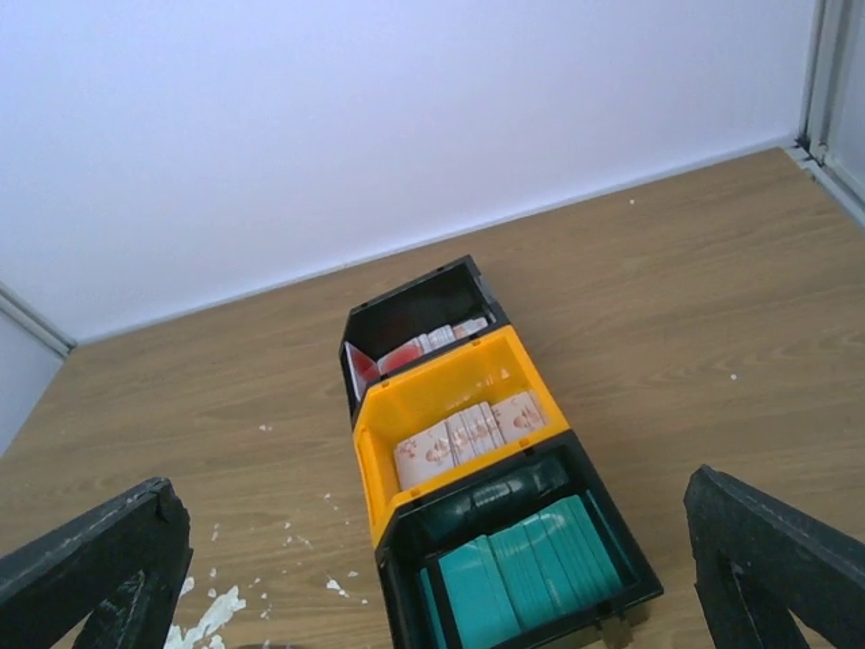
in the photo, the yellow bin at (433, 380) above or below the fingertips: Above
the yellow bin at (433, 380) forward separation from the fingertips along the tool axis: 33.3 centimeters
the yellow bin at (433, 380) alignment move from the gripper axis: Left 0.2 centimeters, then down 18.1 centimeters
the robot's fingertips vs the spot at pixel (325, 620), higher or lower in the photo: Higher
